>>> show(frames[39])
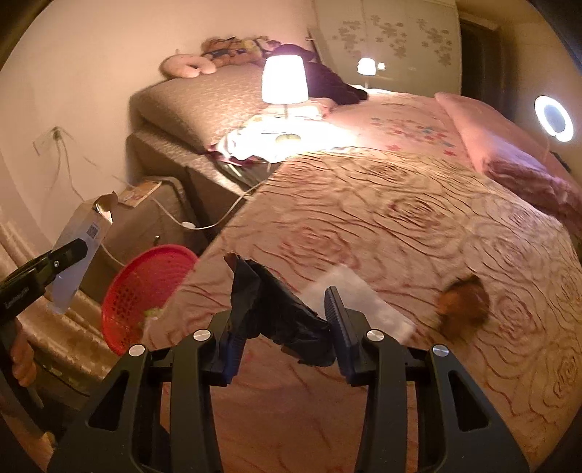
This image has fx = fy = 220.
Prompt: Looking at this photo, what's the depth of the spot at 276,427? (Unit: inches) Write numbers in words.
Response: Five inches

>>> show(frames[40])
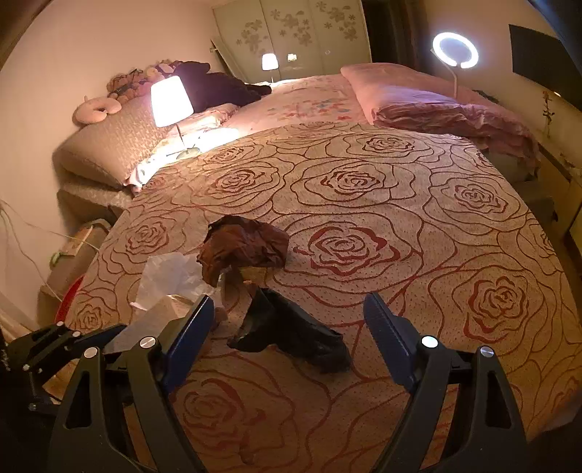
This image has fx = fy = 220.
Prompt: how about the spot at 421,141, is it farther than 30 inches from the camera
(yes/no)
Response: No

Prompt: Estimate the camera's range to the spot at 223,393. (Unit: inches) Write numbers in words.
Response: Five inches

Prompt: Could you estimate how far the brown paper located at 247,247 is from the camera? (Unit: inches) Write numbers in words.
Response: Six inches

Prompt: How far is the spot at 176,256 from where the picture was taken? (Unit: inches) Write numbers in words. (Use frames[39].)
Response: Fourteen inches

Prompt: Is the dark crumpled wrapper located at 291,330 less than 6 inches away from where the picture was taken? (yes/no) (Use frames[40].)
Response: Yes

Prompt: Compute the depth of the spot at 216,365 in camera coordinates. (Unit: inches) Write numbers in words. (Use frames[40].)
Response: Five inches

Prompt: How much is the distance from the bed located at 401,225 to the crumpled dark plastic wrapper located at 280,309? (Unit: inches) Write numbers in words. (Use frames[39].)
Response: Eight inches

